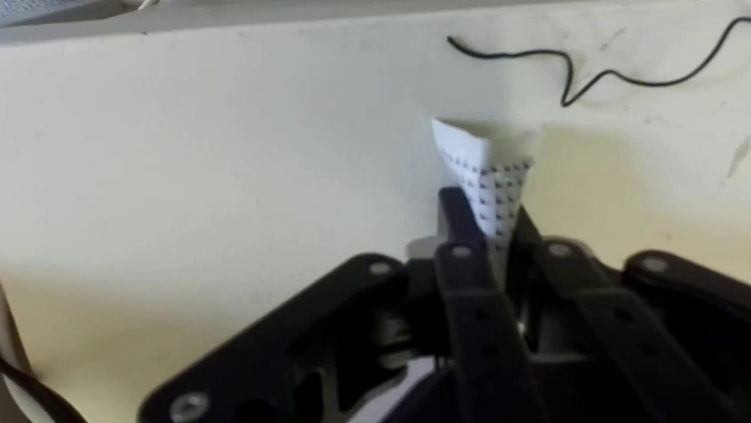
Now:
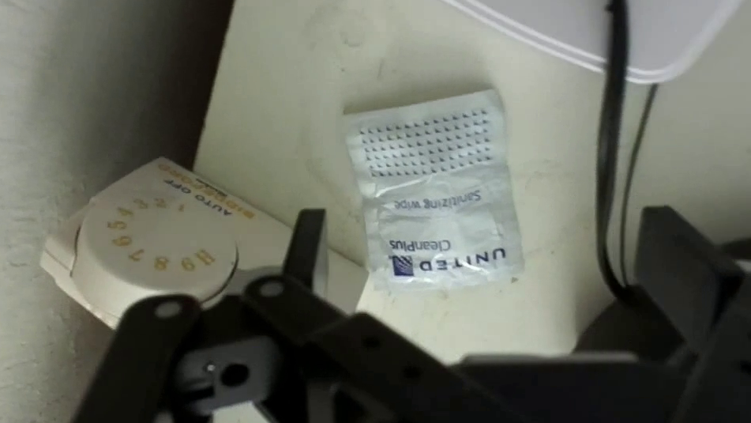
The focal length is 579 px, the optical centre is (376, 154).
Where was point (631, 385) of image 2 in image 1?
on the gripper
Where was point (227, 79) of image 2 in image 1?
out of view
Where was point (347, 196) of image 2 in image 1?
out of view
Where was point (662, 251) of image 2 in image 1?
on the gripper
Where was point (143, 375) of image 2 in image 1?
on the gripper
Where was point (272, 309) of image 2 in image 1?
on the gripper
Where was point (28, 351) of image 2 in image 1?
out of view
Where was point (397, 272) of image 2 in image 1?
out of view
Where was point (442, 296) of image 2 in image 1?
out of view
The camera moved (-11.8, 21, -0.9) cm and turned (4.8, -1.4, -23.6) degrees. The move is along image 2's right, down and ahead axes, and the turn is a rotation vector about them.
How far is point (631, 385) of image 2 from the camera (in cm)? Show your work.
Match in image 1: it moves with the camera, so can't triangulate
Depth by eye: about 9.0 cm
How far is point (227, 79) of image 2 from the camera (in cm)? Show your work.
Match in image 1: out of view, so can't triangulate
Depth by eye: about 24.3 cm
